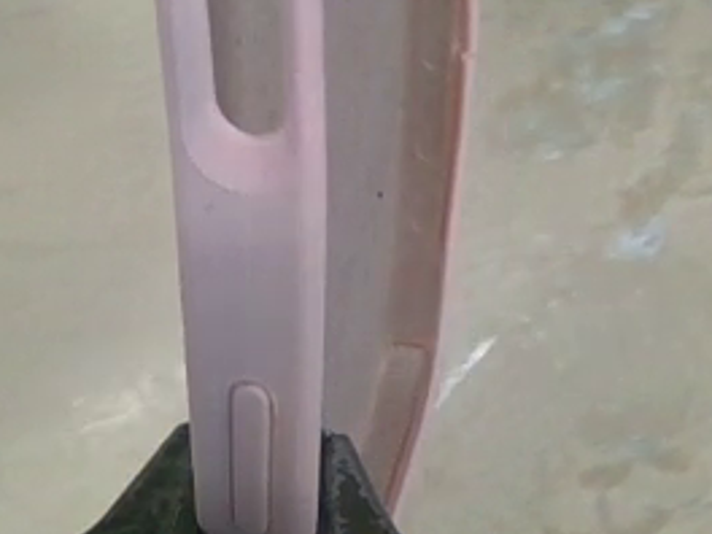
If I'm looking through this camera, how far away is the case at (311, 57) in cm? 7.9 cm.
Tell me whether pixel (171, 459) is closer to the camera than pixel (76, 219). Yep.
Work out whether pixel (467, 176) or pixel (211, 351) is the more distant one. Pixel (467, 176).
